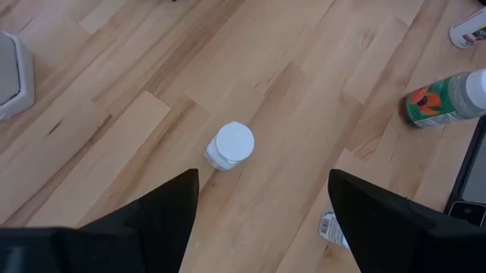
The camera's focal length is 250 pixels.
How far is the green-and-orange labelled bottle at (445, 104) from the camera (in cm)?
34.9
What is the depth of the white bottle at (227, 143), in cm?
25.0
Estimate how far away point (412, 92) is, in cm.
38.5
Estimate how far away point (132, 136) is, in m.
0.305
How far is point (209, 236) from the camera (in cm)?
30.5
